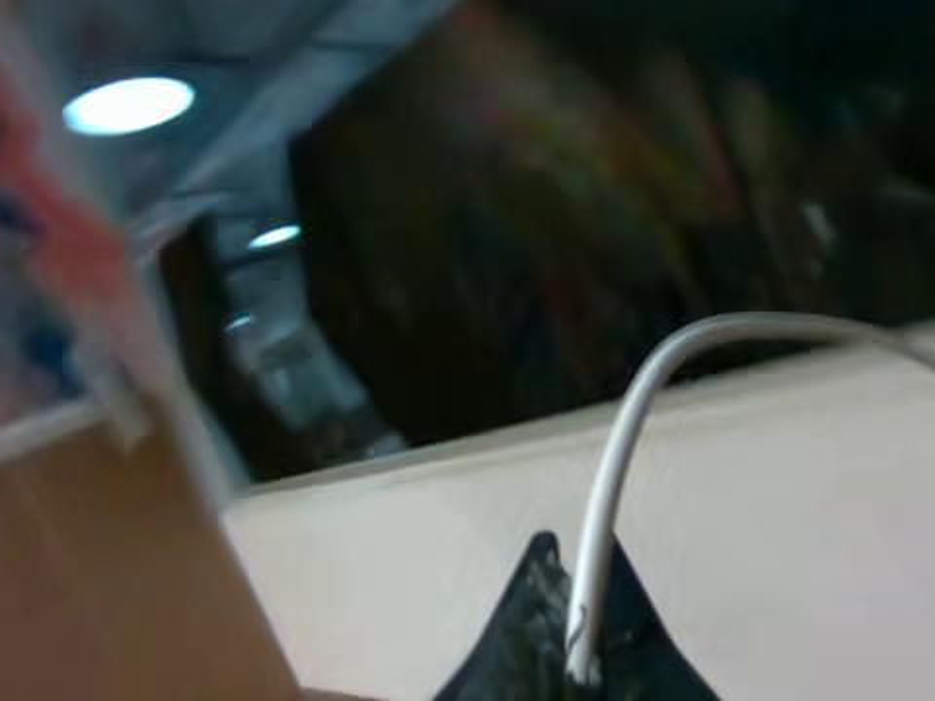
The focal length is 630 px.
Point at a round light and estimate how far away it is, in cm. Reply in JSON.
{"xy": [127, 104], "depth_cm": 105.1}
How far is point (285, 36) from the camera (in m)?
0.881
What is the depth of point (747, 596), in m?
0.597
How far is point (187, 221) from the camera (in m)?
1.022
